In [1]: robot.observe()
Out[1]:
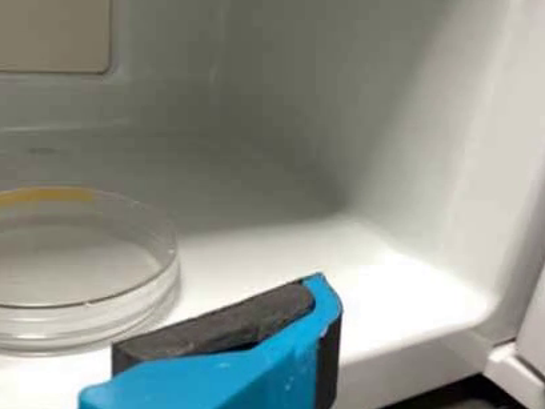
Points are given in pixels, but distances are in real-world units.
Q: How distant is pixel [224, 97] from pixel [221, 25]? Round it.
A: approximately 5 cm
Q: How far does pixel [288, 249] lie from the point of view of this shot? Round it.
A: approximately 29 cm
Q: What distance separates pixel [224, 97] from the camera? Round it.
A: approximately 44 cm
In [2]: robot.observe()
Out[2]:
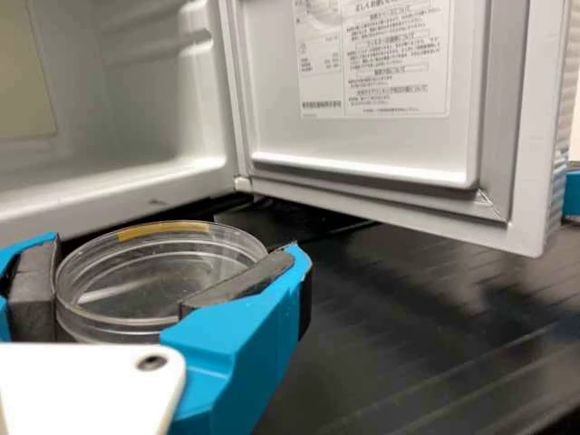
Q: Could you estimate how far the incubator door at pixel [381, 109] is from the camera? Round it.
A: approximately 30 cm
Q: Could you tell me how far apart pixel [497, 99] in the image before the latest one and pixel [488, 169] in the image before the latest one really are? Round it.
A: approximately 3 cm
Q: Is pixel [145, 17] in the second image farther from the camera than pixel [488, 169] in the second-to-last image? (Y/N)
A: Y
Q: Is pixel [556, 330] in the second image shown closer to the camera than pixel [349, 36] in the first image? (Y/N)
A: Y
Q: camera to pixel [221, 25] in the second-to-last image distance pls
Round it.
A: approximately 42 cm
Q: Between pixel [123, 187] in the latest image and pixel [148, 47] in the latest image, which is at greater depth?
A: pixel [148, 47] in the latest image
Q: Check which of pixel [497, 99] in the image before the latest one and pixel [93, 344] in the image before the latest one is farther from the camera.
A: pixel [497, 99] in the image before the latest one
